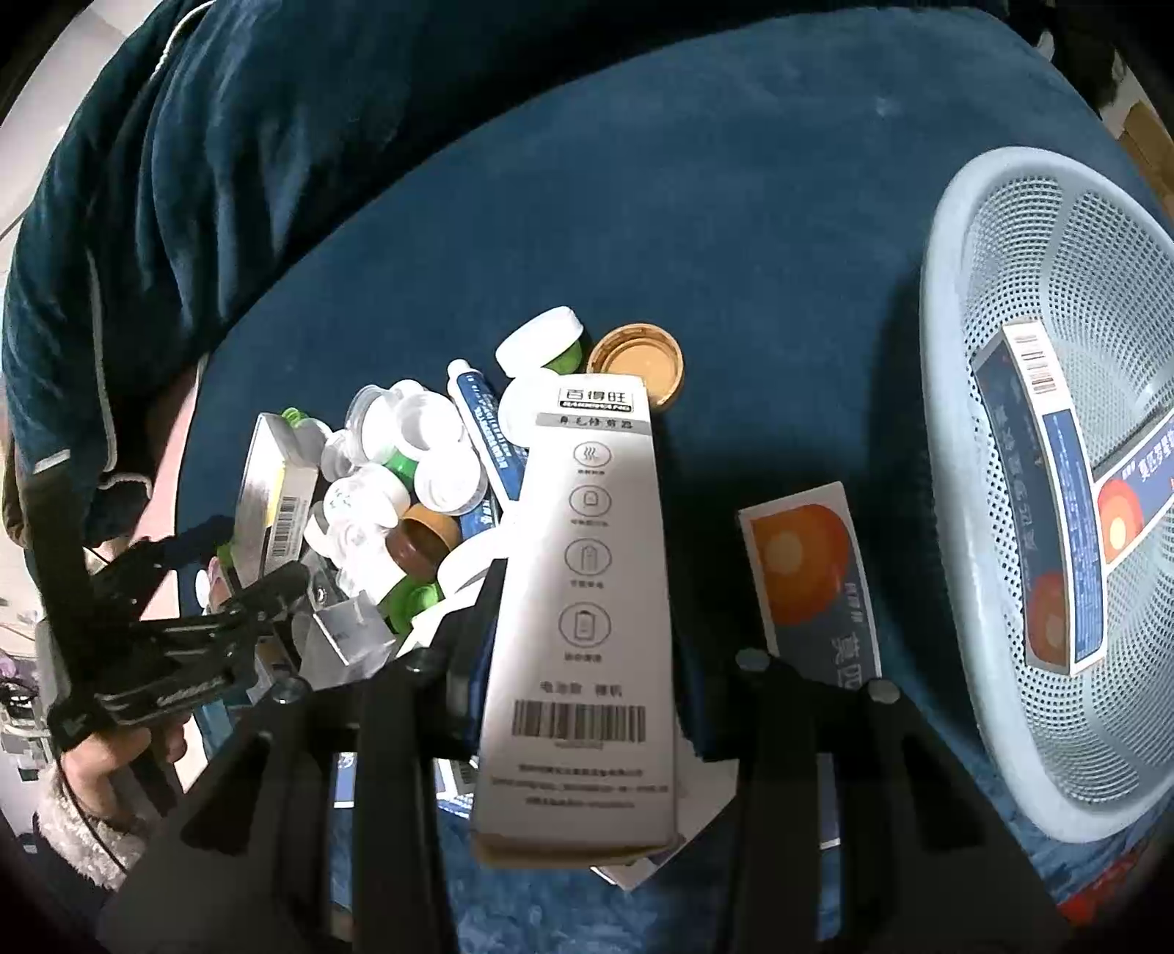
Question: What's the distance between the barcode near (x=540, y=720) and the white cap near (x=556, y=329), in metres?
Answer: approximately 0.162 m

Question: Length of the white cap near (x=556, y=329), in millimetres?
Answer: approximately 40 mm

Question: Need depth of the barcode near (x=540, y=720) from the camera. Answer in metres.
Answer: approximately 0.074 m

